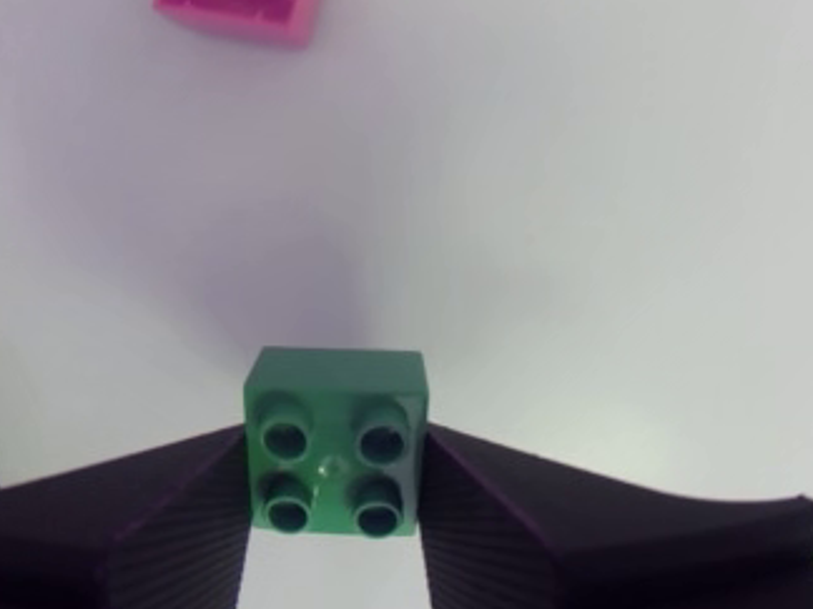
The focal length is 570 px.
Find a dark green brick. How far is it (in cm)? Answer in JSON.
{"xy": [337, 439], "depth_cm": 9.6}
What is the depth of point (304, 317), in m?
0.136
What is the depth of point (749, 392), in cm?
13.0
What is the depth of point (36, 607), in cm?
3.7
